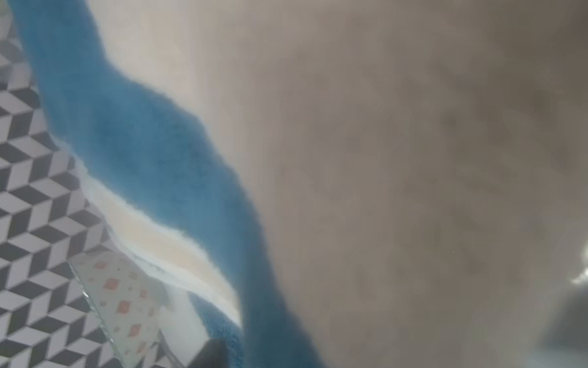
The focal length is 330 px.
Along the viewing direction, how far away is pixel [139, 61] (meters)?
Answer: About 0.083 m
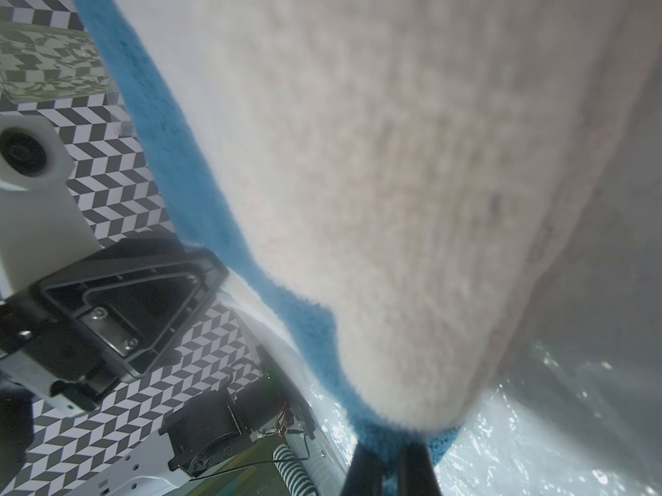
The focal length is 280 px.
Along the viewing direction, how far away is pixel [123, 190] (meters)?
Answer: About 0.598 m
